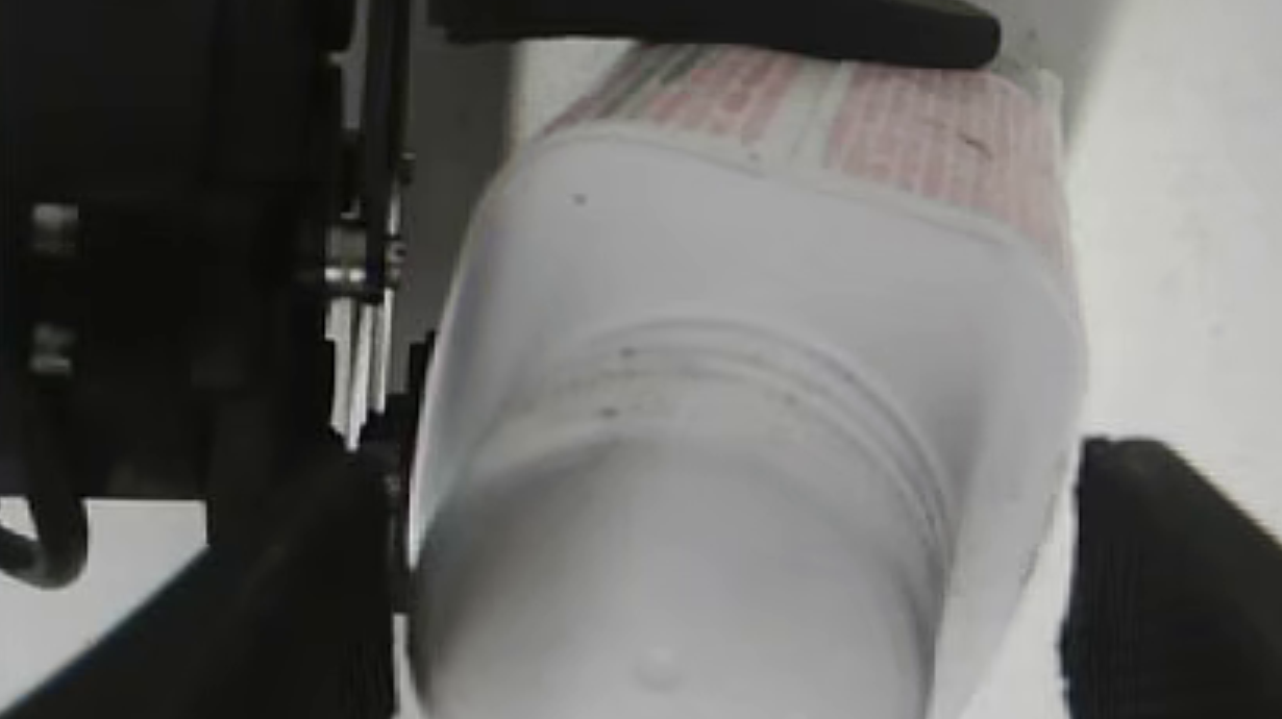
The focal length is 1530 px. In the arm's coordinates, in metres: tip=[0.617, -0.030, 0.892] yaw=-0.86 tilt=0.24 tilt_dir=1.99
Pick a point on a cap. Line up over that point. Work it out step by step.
Cap: pixel (670, 689)
Going straight down, the gripper lands at: (733, 558)
Error right in the picture ≈ -0.002 m
Error up in the picture ≈ -0.002 m
Picture right, in the arm's axes = (cos(yaw), sin(yaw)) = (cos(-0.86), sin(-0.86)) = (0.652, -0.758)
Picture up, in the arm's axes = (-sin(yaw), cos(yaw)) = (0.758, 0.652)
Move = error right × picture right + error up × picture up = -0.002 × (0.652, -0.758) + (-0.002) × (0.758, 0.652) = (-0.003, 0.000) m
Target = tip + move = (0.617, -0.030) + (-0.003, 0.000) = (0.614, -0.030) m
Length of the move = √((-0.003)² + 0.000²) = 0.003 m
Lined up already (within 0.02 m)? 0.003 < 0.02, so yes
